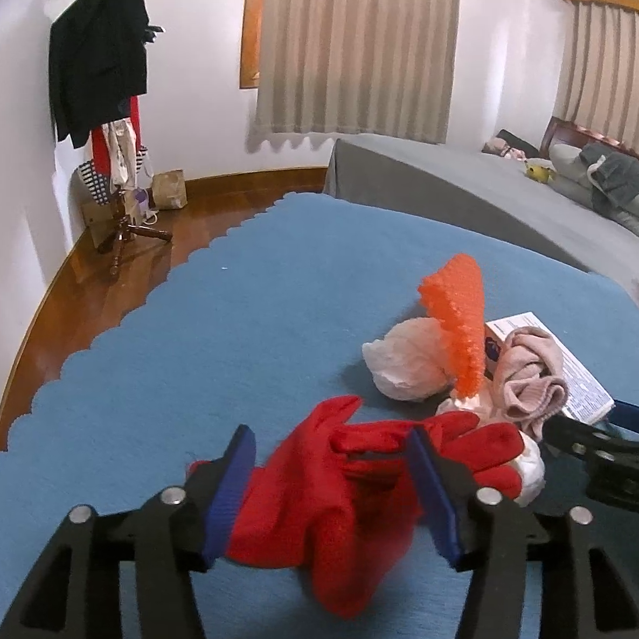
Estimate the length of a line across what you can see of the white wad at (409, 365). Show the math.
Actual size ≈ 4.5 cm
Edge pixels: (394, 325), (423, 399)
Size in pixels = sqrt((423 - 394)^2 + (399 - 325)^2) = 79 px
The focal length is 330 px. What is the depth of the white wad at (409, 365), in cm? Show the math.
Depth = focal length * actual size / size in pixels = 330 * 4.5 / 79 = 18.8 cm
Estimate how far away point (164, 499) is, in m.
0.069
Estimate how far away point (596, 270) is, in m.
0.605
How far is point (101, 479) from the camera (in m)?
0.140
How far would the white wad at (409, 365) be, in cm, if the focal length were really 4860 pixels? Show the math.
Depth = focal length * actual size / size in pixels = 4860 * 4.5 / 79 = 276.8 cm
